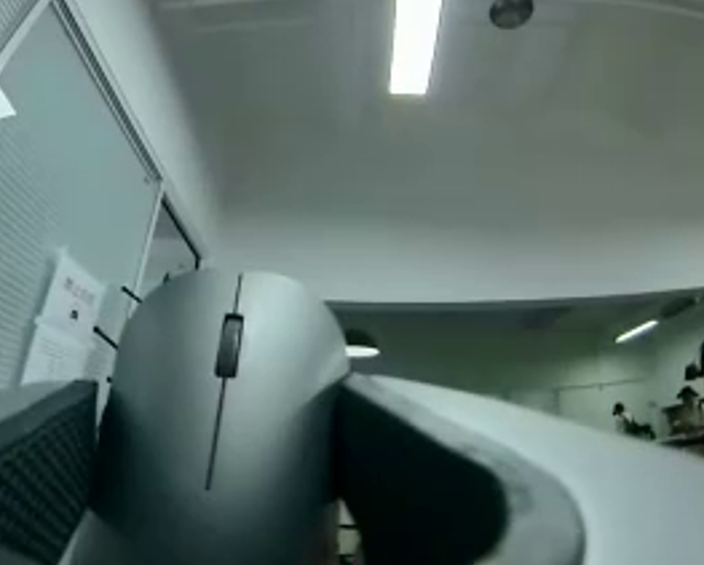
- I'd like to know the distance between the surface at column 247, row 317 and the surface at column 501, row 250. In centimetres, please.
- That's roughly 314.0 centimetres.
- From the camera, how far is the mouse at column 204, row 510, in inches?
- Depth: 3.2 inches.
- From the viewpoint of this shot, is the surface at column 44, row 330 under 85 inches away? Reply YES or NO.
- YES.
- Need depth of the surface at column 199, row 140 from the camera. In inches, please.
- Close to 90.8 inches.
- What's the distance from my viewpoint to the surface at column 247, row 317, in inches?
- About 3.8 inches.
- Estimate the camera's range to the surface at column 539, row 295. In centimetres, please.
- I'd say 292.8 centimetres.
